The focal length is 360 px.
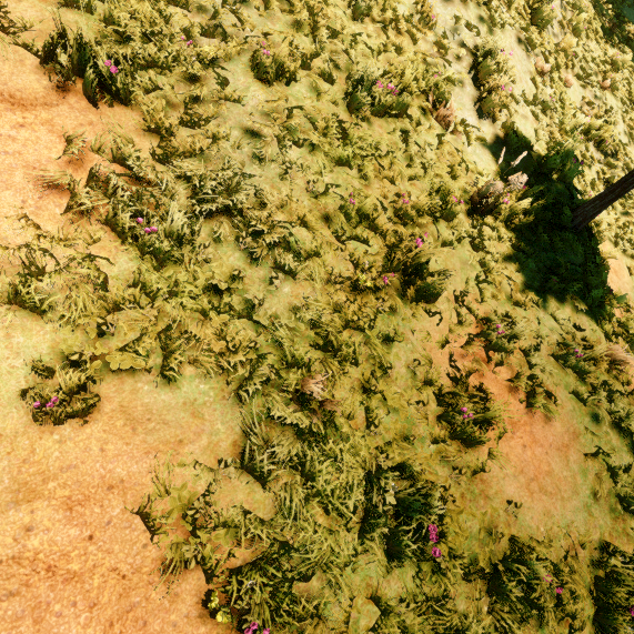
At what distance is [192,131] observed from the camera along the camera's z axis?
3.29m

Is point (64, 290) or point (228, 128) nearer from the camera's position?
point (64, 290)

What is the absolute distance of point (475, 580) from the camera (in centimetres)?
280

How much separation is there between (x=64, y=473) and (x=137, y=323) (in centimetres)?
102

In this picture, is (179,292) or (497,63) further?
(497,63)

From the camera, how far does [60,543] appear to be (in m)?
1.95

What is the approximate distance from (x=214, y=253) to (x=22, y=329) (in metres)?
1.40

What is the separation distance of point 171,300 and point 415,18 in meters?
5.65

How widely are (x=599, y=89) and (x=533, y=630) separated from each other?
1182cm

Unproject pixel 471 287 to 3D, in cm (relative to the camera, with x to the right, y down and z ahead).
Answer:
(176, -34, 414)

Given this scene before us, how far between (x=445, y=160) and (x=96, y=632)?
5720mm

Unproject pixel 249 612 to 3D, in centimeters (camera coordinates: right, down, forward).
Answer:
(-44, 189, 220)

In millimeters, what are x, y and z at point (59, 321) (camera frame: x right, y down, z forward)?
(-1735, 32, 2341)

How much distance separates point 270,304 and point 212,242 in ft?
2.35

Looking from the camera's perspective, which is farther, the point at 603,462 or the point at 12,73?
the point at 603,462

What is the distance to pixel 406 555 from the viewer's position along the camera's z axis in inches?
96.6

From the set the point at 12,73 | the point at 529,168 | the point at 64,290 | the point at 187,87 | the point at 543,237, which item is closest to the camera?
the point at 64,290

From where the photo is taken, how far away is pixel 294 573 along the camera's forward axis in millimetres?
2352

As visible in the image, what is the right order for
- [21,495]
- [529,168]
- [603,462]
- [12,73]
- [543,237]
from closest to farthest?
[21,495] < [12,73] < [603,462] < [543,237] < [529,168]

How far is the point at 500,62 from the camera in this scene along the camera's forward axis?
5491mm

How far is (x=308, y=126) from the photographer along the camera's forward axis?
3666mm

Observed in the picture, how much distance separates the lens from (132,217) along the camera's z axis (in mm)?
2802

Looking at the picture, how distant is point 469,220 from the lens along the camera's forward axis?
4.59 m
